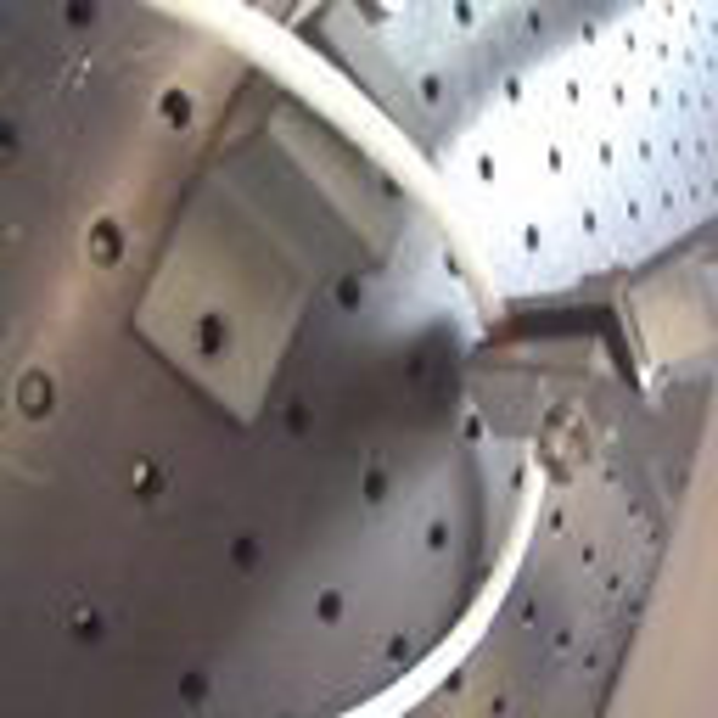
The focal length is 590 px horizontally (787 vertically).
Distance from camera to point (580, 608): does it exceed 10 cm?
Yes
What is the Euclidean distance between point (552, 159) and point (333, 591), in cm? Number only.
12.5
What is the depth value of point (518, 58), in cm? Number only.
16.8
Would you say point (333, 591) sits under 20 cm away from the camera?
Yes
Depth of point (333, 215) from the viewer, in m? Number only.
0.100
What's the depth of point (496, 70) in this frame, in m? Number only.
0.162
